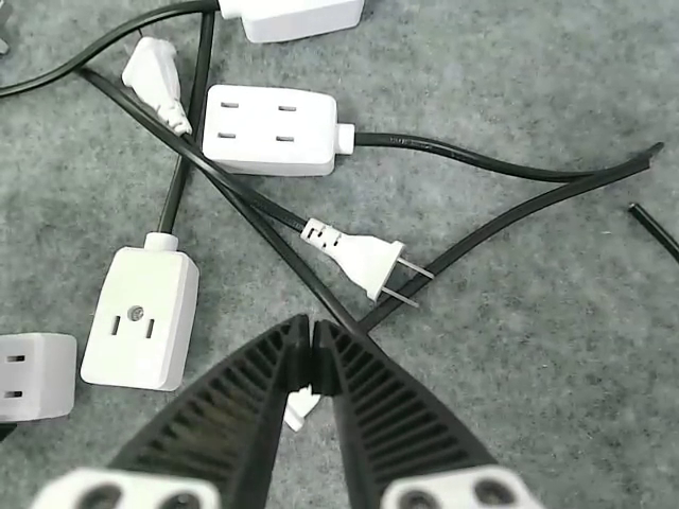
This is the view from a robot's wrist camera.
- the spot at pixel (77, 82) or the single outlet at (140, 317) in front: the single outlet at (140, 317)
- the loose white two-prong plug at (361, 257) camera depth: 18 cm
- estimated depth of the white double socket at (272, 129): 18 cm
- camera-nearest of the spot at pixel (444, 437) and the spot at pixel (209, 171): the spot at pixel (444, 437)
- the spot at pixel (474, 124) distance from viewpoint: 20 cm
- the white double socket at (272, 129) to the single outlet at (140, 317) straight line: 8 cm
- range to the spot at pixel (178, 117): 19 cm
